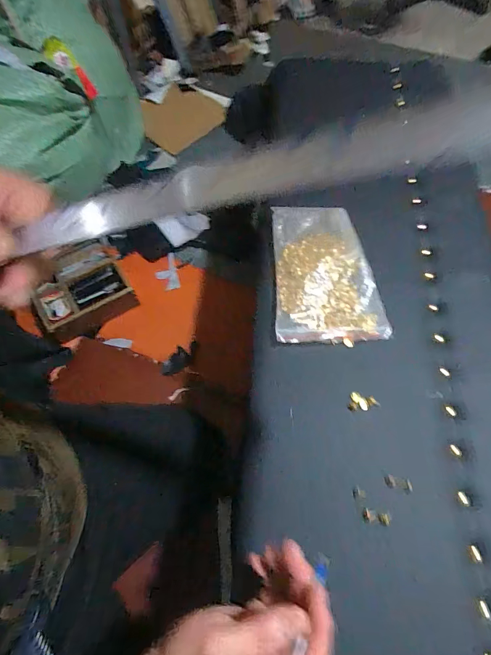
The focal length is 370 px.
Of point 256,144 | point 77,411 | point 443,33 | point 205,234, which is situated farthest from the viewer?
point 256,144

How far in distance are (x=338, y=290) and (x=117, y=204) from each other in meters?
0.757

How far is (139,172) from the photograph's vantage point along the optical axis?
104.5 cm

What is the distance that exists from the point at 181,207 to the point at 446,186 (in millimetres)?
726

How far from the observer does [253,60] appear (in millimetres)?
1228

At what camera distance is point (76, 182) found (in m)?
0.971

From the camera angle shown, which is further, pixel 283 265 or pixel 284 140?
pixel 284 140

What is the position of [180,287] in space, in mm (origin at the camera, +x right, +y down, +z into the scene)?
(-179, -109, 1006)

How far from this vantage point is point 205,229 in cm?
105.3

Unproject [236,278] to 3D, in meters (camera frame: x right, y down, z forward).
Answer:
(-0.025, -0.137, 1.022)

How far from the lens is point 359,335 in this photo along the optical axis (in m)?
0.458

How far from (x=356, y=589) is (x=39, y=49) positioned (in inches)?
47.37

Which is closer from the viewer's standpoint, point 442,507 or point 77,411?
point 442,507

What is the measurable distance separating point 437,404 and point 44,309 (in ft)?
2.811

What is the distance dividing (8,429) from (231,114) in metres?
1.243

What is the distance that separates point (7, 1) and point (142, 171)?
0.432 meters

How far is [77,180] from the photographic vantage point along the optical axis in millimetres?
973

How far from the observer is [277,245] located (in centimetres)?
52.6

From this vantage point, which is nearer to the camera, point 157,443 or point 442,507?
point 442,507

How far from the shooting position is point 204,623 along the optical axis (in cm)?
26.2

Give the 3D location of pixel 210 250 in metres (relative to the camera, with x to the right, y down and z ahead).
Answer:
(-0.098, -0.217, 1.035)

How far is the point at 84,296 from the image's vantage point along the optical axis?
0.920 meters

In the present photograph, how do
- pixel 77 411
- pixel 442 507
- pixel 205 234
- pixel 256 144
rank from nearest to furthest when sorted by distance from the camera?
1. pixel 442 507
2. pixel 77 411
3. pixel 205 234
4. pixel 256 144
